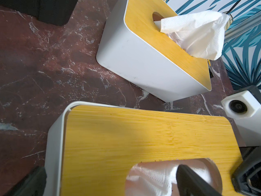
Prompt: Depth estimate for the lid seen at 127,132, please. In inches, please. A rough figure will do. Digits only.
Response: 5

Prompt: The surface at 199,34: more than 20 inches from the lens or not?
Response: No.

Prompt: distance from camera to the surface at 253,98 (inches)? A rough figure will do. Digits only.
Response: 9

Prompt: Which is nearer in depth, the surface at 93,139 or the surface at 42,76?
Response: surface at 93,139

Prompt: Is the camera closer to the surface at 56,56 than to the surface at 194,121?
Response: No.

Prompt: Checking: how far is the surface at 122,138 from my camera right now (inches)? A rough figure will do. Digits only.
Response: 5

